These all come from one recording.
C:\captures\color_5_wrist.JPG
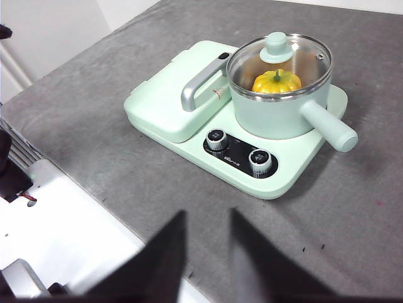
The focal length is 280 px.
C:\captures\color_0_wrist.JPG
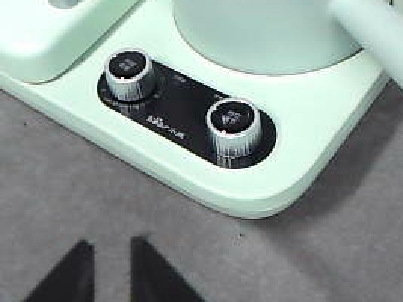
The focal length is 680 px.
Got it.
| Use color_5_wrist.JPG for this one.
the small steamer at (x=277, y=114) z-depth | 0.41 m |
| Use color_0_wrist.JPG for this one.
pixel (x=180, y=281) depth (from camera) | 0.10 m |
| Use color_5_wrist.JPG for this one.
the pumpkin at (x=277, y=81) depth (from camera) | 0.47 m |
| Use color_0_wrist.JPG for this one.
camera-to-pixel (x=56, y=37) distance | 0.47 m |
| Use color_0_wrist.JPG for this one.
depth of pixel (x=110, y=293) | 0.44 m |
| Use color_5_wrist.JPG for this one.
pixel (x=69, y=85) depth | 0.80 m |
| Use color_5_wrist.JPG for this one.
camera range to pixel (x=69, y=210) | 0.52 m |
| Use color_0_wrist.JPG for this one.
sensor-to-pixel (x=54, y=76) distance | 0.48 m |
